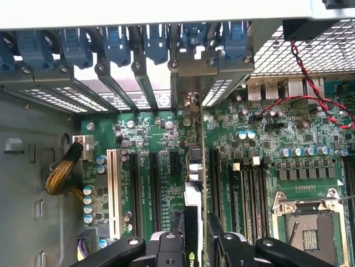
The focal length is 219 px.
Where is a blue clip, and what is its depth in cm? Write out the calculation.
Location: (117, 44)
Opposite edges: (104, 48), (127, 44)
Size in pixels = sqrt((127 - 104)^2 + (48 - 44)^2) = 23 px
Real size: about 1.2 cm
Depth = focal length * real size / size in pixels = 219 * 1.2 / 23 = 11.4 cm
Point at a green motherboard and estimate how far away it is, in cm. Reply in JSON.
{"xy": [265, 138], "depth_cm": 23.1}
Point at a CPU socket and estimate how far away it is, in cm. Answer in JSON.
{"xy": [308, 228], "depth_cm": 22.4}
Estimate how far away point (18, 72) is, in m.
0.117
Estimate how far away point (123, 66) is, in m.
0.120
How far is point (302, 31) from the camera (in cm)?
9.8
